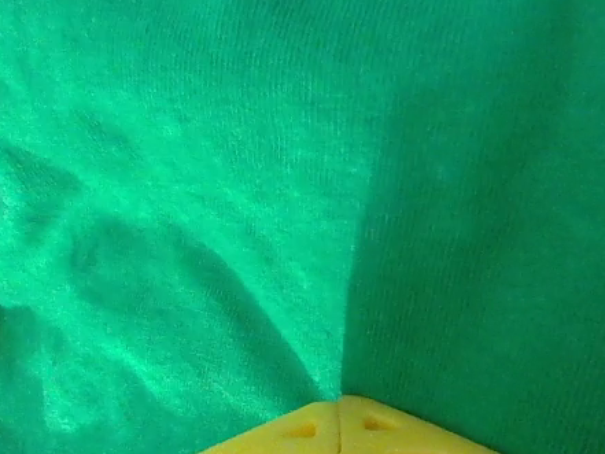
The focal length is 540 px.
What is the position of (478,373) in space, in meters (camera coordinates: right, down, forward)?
(0.026, 0.022, 0.078)

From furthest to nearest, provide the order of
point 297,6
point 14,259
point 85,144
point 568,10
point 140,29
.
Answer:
point 14,259
point 85,144
point 140,29
point 297,6
point 568,10

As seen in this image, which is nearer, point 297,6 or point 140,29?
point 297,6

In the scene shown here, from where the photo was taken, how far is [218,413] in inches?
4.48

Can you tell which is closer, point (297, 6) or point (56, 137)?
point (297, 6)

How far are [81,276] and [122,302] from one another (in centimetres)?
1.9

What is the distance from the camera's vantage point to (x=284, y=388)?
10.3 centimetres

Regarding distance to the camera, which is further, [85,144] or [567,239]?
[85,144]

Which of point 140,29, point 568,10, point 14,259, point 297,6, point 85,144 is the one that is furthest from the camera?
point 14,259

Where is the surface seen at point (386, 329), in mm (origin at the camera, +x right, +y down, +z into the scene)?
(14, 17, 87)

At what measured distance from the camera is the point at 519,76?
7.3cm

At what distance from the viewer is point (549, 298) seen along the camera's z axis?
71 millimetres

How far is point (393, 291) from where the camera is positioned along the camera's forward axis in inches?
3.35

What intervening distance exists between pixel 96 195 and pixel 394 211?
0.299ft

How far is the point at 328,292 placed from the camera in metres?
0.094

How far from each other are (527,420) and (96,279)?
11.2 centimetres

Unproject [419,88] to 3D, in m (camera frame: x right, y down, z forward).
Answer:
(0.018, -0.021, 0.081)

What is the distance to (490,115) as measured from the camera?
2.96 inches

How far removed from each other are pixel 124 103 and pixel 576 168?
97 mm

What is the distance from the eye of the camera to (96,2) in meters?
0.127

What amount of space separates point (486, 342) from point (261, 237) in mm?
47

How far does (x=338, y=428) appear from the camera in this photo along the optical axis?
79 millimetres

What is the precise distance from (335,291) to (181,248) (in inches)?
1.80
